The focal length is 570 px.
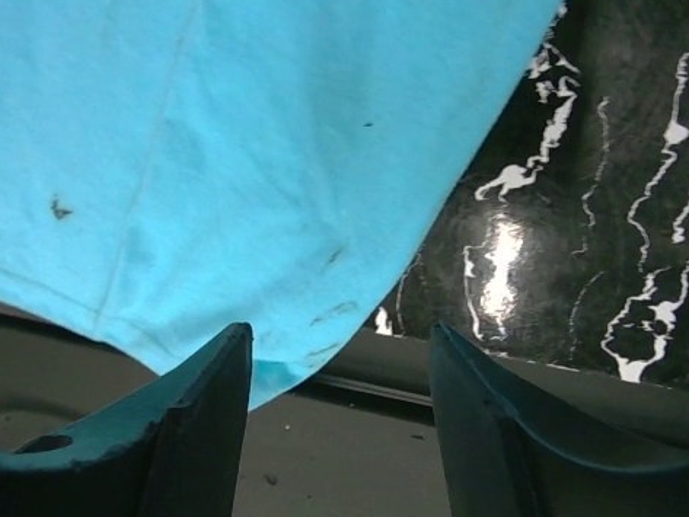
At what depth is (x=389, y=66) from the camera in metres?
0.21

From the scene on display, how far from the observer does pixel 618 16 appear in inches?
7.48

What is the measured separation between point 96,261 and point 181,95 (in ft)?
0.32

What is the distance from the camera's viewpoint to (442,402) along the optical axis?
0.448ft

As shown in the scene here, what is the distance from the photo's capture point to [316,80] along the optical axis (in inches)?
8.73

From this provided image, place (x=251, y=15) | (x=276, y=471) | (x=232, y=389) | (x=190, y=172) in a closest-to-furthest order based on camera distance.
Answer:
(x=232, y=389)
(x=251, y=15)
(x=190, y=172)
(x=276, y=471)

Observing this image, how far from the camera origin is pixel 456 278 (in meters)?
0.24

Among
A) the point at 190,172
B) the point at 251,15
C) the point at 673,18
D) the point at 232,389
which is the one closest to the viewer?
the point at 232,389

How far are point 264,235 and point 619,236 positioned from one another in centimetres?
14.4

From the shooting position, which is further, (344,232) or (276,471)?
(276,471)

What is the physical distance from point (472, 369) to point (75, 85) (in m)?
0.22

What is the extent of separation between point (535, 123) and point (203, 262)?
155 millimetres

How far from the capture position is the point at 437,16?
0.20 meters

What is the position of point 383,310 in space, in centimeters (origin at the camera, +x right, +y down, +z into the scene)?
(1.7, 2.3, 25.5)

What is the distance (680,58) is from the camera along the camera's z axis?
189 millimetres

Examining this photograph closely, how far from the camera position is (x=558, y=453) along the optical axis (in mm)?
68

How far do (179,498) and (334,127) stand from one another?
16.6 cm

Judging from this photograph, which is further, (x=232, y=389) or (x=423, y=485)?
(x=423, y=485)

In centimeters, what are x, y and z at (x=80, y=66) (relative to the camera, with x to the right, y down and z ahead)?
(-11.4, -8.3, 24.5)

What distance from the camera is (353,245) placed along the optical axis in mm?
239

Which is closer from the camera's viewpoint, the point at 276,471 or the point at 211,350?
the point at 211,350

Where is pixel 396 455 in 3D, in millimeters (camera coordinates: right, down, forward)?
(26, 97, 281)
